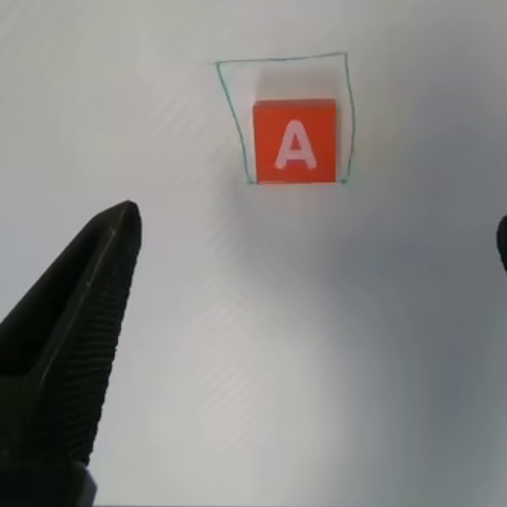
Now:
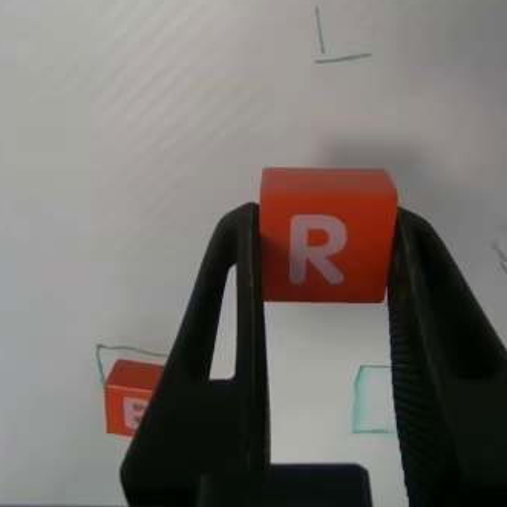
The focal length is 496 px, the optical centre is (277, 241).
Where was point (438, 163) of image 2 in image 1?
out of view
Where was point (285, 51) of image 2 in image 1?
out of view
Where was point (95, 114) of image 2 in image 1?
out of view
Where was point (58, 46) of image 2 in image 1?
out of view
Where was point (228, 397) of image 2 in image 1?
on the gripper
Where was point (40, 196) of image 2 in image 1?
out of view
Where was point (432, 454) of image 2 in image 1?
on the gripper
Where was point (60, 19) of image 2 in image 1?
out of view
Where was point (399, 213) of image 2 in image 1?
on the gripper
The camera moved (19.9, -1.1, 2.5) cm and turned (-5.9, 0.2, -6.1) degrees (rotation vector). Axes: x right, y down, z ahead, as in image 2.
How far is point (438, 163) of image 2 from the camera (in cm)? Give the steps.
Match in image 1: out of view, so can't triangulate
Depth ≈ 15.9 cm
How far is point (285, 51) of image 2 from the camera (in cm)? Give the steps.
Match in image 1: out of view, so can't triangulate
Depth ≈ 14.6 cm
